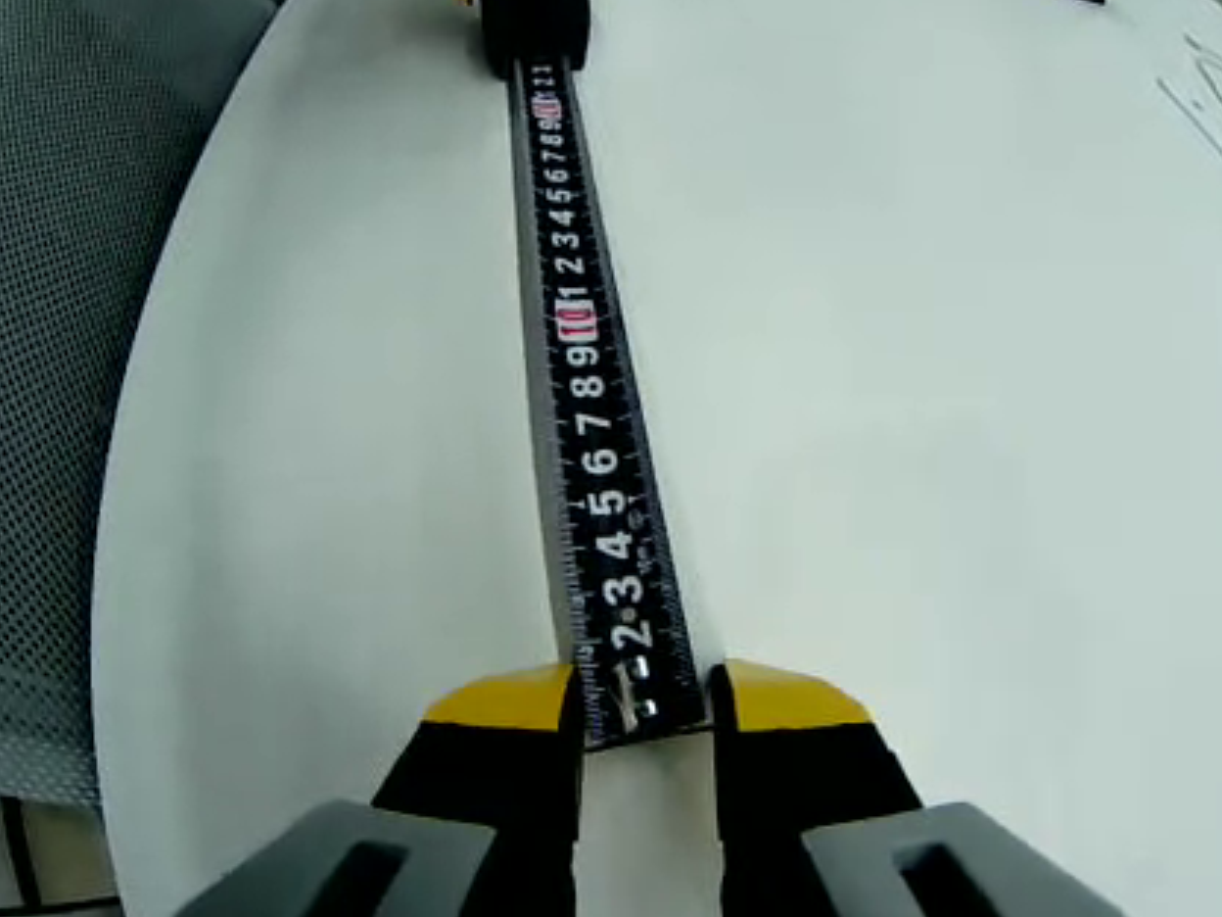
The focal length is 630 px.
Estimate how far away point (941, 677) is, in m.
0.125
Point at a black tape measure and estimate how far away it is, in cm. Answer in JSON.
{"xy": [609, 536], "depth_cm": 13.7}
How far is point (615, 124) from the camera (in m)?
0.222
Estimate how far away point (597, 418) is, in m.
0.152
